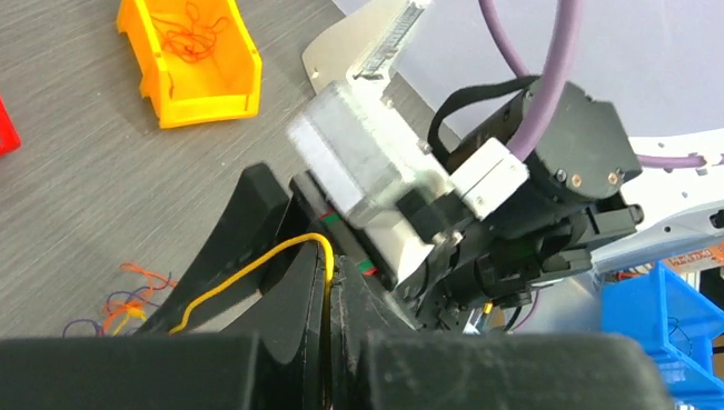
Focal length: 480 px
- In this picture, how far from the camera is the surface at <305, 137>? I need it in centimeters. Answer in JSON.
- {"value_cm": 14.8}
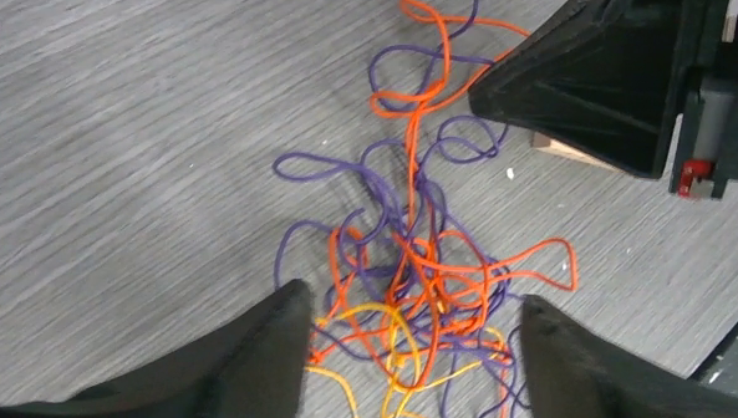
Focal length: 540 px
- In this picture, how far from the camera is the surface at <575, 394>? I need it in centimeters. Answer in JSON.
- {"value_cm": 8.4}
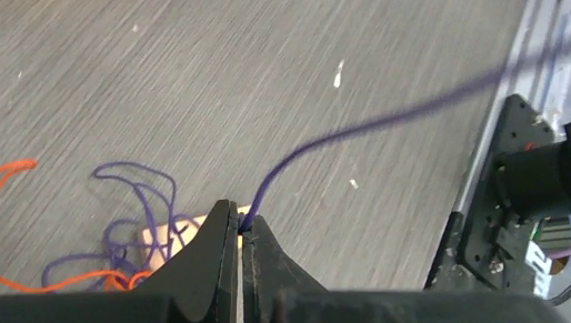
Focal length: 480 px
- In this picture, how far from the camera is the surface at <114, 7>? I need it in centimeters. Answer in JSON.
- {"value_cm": 30.5}
